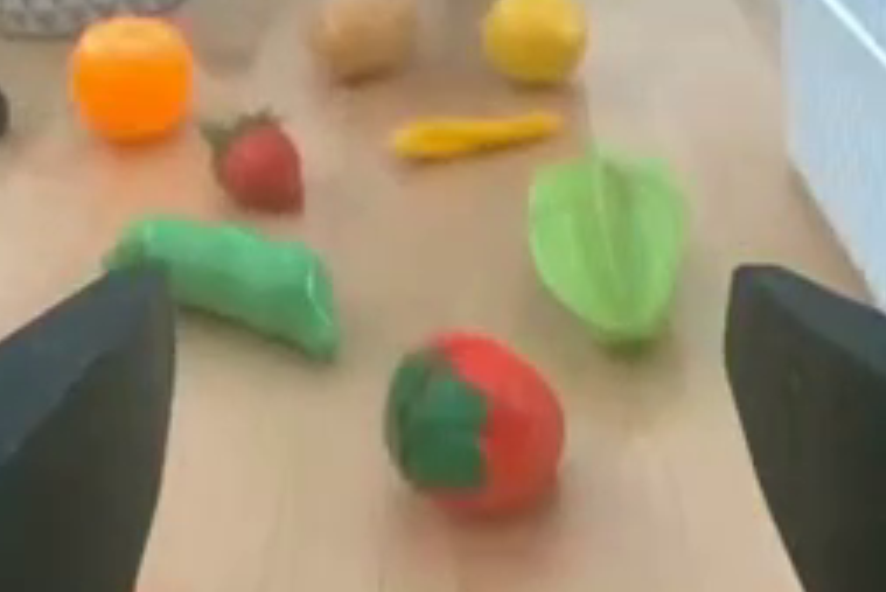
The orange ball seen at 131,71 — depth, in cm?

48

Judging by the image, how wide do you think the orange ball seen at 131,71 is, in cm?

5

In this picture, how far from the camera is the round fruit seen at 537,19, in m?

0.49

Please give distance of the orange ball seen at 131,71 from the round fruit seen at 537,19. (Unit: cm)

17

